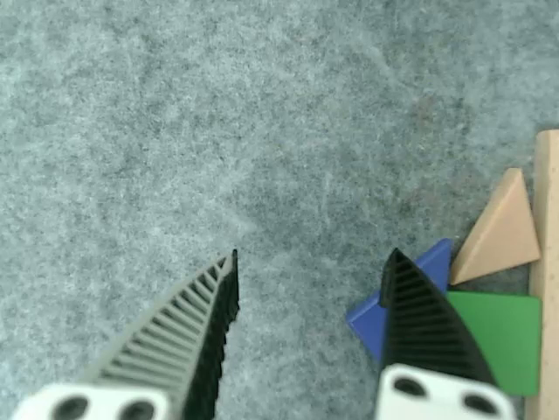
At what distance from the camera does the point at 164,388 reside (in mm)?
77

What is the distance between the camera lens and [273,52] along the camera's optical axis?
0.155 metres

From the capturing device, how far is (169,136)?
0.502 feet

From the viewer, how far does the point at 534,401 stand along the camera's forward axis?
146 millimetres

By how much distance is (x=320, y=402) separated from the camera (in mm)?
152

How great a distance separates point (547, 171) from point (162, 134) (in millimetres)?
146

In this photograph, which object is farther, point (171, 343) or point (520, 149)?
point (520, 149)

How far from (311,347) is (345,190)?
0.204 feet

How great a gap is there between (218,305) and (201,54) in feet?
0.334

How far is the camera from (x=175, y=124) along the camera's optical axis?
0.153m

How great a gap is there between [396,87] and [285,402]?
129 mm

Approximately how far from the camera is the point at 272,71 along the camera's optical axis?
0.155m

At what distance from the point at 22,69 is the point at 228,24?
0.270 feet

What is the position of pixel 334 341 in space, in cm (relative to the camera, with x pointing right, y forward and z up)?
(2.2, 15.2, -5.1)

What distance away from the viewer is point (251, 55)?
15.5 centimetres

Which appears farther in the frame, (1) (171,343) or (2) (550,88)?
(2) (550,88)

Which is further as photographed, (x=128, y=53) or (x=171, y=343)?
(x=128, y=53)

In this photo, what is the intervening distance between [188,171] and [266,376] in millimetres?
84

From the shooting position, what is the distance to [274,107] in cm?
15.4

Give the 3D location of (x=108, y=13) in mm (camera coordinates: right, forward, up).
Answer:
(-66, 155, 77)

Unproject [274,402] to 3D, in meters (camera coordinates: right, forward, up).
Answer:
(-0.001, 0.152, -0.073)
